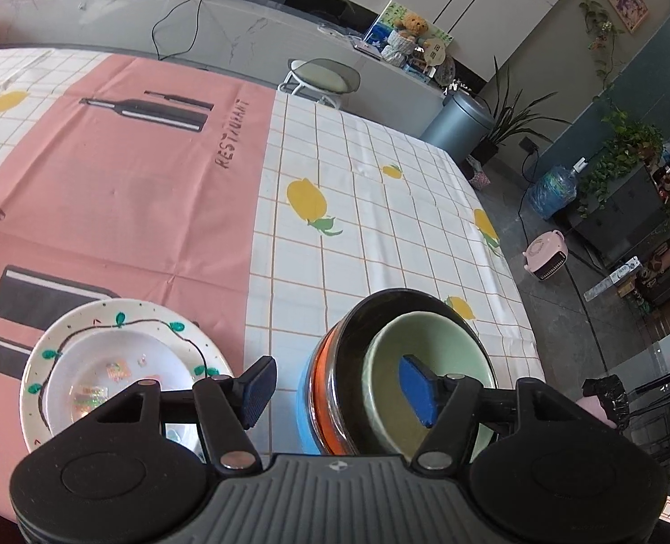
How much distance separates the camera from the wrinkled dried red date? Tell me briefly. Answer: No wrinkled dried red date in view, so I can't say.
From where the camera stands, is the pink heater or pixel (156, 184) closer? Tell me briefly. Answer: Pixel (156, 184) is closest.
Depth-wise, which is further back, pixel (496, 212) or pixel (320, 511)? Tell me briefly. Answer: It's pixel (496, 212).
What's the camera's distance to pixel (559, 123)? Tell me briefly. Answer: About 167.4 cm.
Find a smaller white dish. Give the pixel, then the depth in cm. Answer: (110, 364), 15.6 cm
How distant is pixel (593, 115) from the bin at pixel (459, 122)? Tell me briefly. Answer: About 126.4 cm, straight-line.
